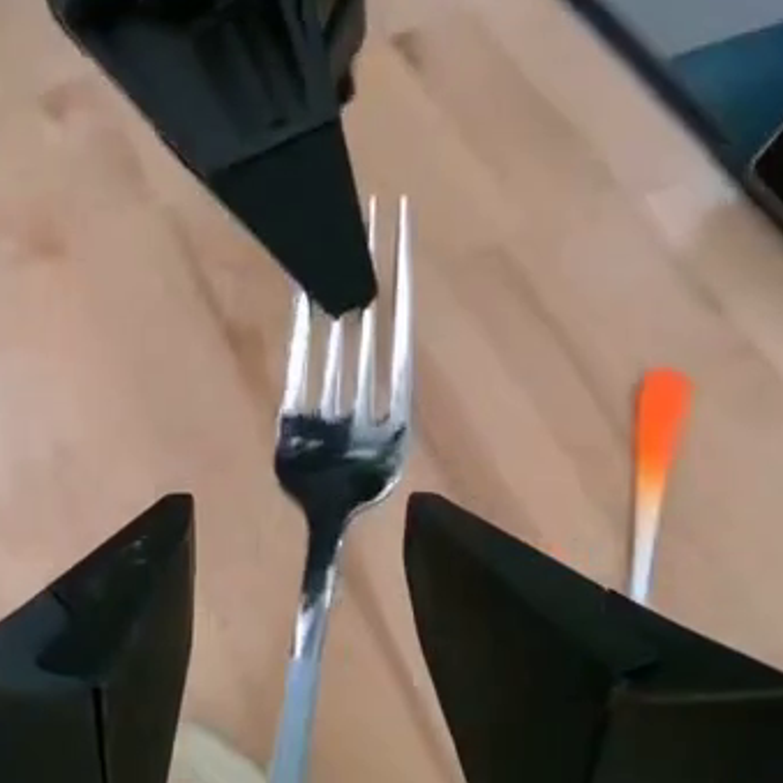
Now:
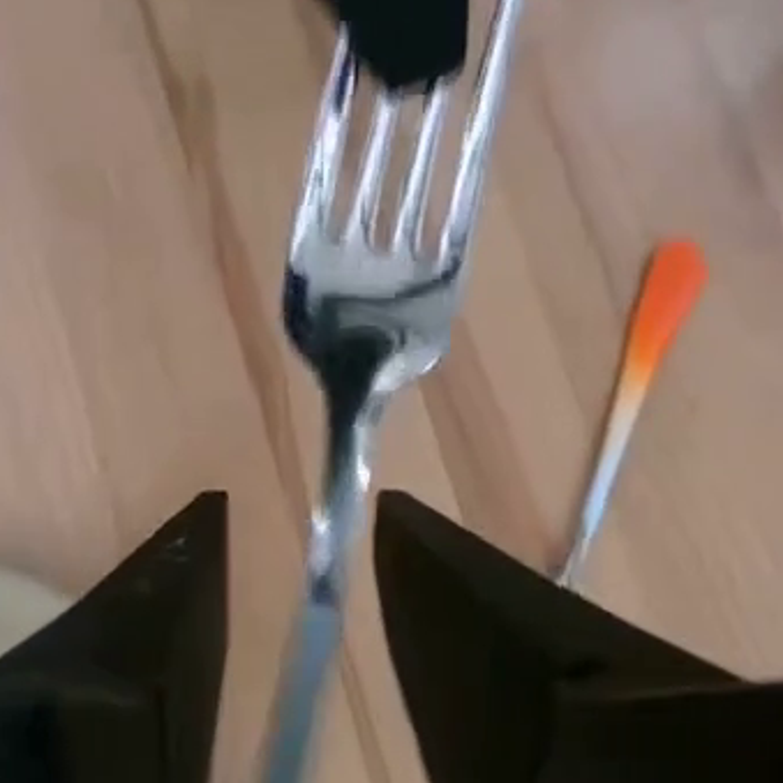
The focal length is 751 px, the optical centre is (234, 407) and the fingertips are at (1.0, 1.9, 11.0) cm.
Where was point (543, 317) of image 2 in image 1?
[557, 451]
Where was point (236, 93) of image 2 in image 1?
[278, 330]
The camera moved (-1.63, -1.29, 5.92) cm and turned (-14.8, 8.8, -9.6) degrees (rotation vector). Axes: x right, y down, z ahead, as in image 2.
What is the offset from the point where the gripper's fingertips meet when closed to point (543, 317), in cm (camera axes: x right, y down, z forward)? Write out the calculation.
Same point in image 1: (557, 451)
Lens distortion: small
With the camera's turn undone = (557, 451) rotated by (14.8, -8.8, 9.6) degrees = (435, 301)
Parallax in x = 435 − 543 = -108 px
Pixels from centre = 435 − 234 = 201 px
Depth = (focal length × move right − pixels from centre × move ahead) ÷ parallax = (751 × (-1.63) − 201 × 5.92) ÷ (-108) = (-1224.13 − 1189.92) ÷ (-108) = -2414.05 ÷ (-108) = 22.4 cm
Right of the camera = (x − centre x) × depth ÷ focal length = (543 − 234) × 22.4 ÷ 751 = 9.2 cm
Down from the camera = (y − centre y) × depth ÷ focal length = (317 − 407) × 22.4 ÷ 751 = -2.7 cm
From the fingertips = (right, down, depth) − fingertips = (9.2, -2.7, 22.4) − (1.0, 1.9, 11.0) = (8.2, -4.6, 11.4) cm
Is that point where the fingertips would close? no
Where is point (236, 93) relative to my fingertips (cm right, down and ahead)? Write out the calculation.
Same point in image 1: (278, 330)
Lens distortion: small
With the camera's turn undone = (278, 330) rotated by (14.8, -8.8, 9.6) degrees = (192, 123)
Parallax in x = 192 − 236 = -44 px
Pixels from centre = 192 − 234 = -42 px
Depth = (focal length × move right − pixels from centre × move ahead) ÷ parallax = (751 × (-1.63) − (-42) × 5.92) ÷ (-44) = (-1224.13 − (-248.64)) ÷ (-44) = -975.49 ÷ (-44) = 22.2 cm
Right of the camera = (x − centre x) × depth ÷ focal length = (236 − 234) × 22.2 ÷ 751 = 0.1 cm
Down from the camera = (y − centre y) × depth ÷ focal length = (93 − 407) × 22.2 ÷ 751 = -9.3 cm
From the fingertips = (right, down, depth) − fingertips = (0.1, -9.3, 22.2) − (1.0, 1.9, 11.0) = (-0.9, -11.2, 11.2) cm
Is that point where the fingertips would close? no
